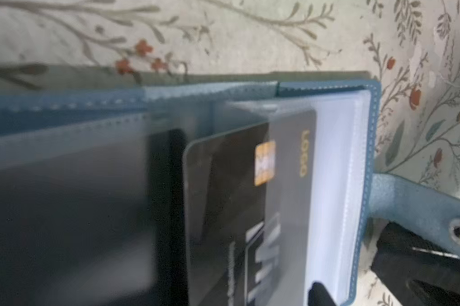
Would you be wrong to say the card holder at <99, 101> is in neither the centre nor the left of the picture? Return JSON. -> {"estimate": "yes"}
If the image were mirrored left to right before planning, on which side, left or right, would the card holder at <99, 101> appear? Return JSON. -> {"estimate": "right"}
